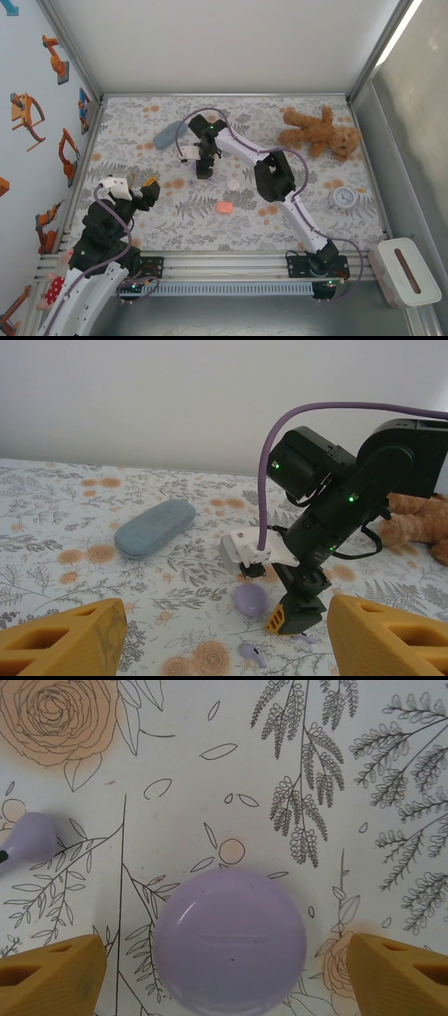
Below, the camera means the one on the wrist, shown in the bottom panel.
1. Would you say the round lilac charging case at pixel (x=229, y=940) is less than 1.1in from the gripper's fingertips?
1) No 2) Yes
2) Yes
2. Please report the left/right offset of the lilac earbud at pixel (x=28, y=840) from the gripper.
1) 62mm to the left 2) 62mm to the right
1) 62mm to the left
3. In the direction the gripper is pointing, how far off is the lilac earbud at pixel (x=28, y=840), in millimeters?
9mm
